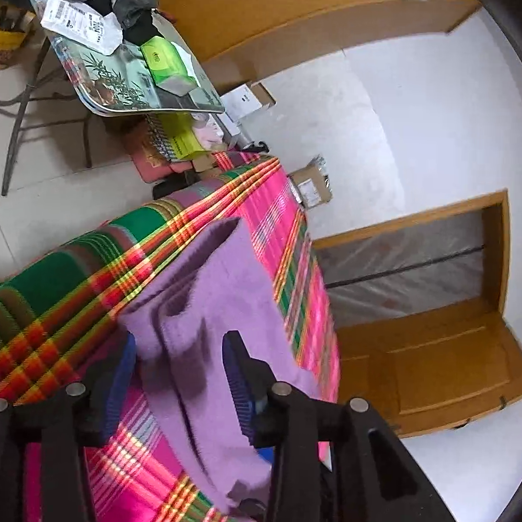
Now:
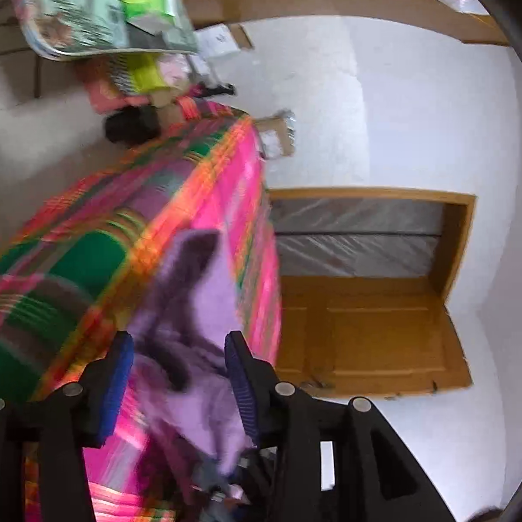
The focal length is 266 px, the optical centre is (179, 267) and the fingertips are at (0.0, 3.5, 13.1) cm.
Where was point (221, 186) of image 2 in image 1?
[253, 207]
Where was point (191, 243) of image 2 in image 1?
[217, 231]
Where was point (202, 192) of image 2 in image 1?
[233, 205]
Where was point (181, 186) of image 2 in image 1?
[211, 193]
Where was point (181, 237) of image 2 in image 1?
[212, 228]
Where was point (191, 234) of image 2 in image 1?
[218, 224]
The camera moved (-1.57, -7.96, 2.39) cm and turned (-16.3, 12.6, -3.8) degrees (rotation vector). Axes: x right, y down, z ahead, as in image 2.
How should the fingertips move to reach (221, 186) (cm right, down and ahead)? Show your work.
In image 1: (253, 207)
Lens distortion: small
Without the rotation = (253, 207) rotated by (16.3, -12.6, 3.8) degrees = (204, 127)
Parallax in y = 127 - 186 = -59 px
Pixels from centre = 127 - 267 = -140 px
Depth = (focal length * move down - pixels from centre * move ahead) / parallax = (266 * (-7.96) - (-140) * 2.39) / (-59) = (-2117.36 - (-334.6)) / (-59) = -1782.76 / (-59) = 30.2 cm
Right of the camera ≈ 5.0 cm
Down from the camera ≈ -9.6 cm
Offset = (right, down, depth) - fingertips = (5.0, -9.6, 30.2) - (0.0, 3.5, 13.1) = (5.0, -13.1, 17.1) cm
Between the fingers? no
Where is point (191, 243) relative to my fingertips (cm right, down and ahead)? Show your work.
In image 1: (217, 231)
Lens distortion: small
Without the rotation = (217, 231) rotated by (16.3, -12.6, 3.8) degrees = (164, 150)
Parallax in y = 150 - 243 = -93 px
Pixels from centre = 150 - 267 = -117 px
Depth = (focal length * move down - pixels from centre * move ahead) / parallax = (266 * (-7.96) - (-117) * 2.39) / (-93) = (-2117.36 - (-279.63)) / (-93) = -1837.73 / (-93) = 19.8 cm
Right of the camera = (x - centre x) * depth / focal length = (191 - 179) * 19.8 / 266 = 0.9 cm
Down from the camera = (y - centre y) * depth / focal length = (243 - 267) * 19.8 / 266 = -1.8 cm
Offset = (right, down, depth) - fingertips = (0.9, -1.8, 19.8) - (0.0, 3.5, 13.1) = (0.9, -5.3, 6.7) cm
Between the fingers? no
